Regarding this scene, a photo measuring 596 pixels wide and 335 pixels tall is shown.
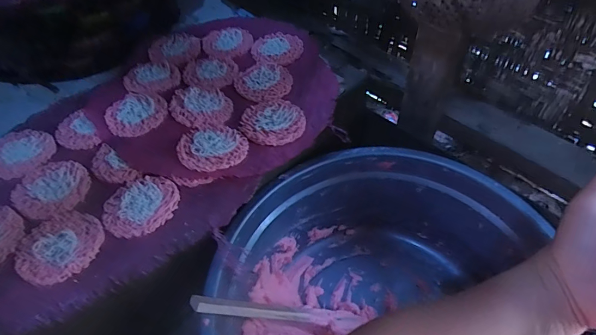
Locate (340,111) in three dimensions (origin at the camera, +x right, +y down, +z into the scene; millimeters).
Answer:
(58, -77, 508)

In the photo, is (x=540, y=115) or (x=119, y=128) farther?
(x=540, y=115)

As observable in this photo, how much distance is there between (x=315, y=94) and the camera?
505mm

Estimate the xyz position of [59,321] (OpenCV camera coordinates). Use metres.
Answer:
(-0.218, 0.141, 0.341)

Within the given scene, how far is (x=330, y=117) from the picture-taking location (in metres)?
0.488

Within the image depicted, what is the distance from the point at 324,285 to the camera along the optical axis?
591 mm

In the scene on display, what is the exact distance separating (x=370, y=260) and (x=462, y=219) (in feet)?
0.523

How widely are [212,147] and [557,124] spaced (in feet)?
1.727

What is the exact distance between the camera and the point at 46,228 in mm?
385

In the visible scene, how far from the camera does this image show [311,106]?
0.493 m

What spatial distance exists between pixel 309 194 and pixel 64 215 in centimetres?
30.6

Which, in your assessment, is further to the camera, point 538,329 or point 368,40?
point 368,40

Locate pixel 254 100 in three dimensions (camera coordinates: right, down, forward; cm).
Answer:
(-6.0, -9.2, 51.0)

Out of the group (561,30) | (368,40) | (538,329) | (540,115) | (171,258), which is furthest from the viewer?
(368,40)

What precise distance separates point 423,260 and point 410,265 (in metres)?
0.023

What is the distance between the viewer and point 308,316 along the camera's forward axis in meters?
0.466

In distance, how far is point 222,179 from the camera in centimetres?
42.9

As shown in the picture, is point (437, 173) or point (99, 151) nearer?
point (99, 151)

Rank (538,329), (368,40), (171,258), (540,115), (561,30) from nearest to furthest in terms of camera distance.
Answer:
(538,329) < (171,258) < (561,30) < (540,115) < (368,40)

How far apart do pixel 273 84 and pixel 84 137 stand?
25.5 centimetres

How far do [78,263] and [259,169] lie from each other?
0.204 m

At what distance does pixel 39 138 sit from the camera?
0.474m

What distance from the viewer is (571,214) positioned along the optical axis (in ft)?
0.866
